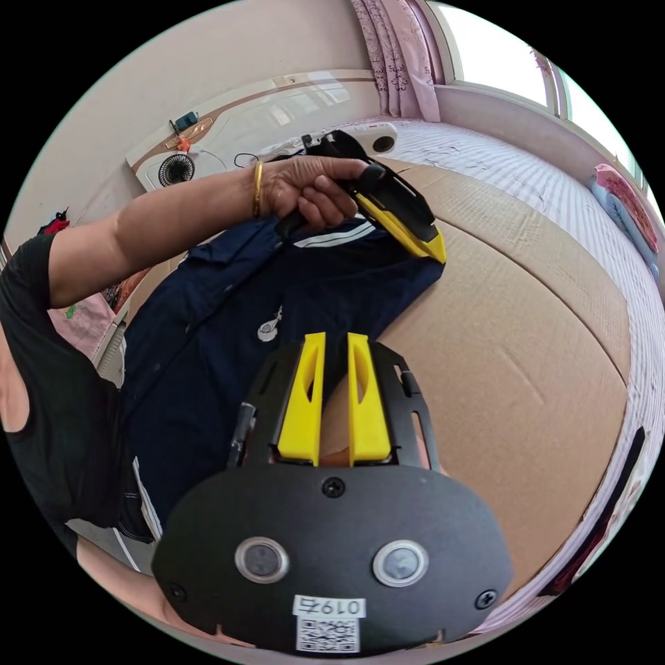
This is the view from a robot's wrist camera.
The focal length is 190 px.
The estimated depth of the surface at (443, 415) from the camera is 192 mm.
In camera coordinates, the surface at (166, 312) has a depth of 392 mm.
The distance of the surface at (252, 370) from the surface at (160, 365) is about 267 mm.
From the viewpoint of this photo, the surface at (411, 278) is 252 mm away.
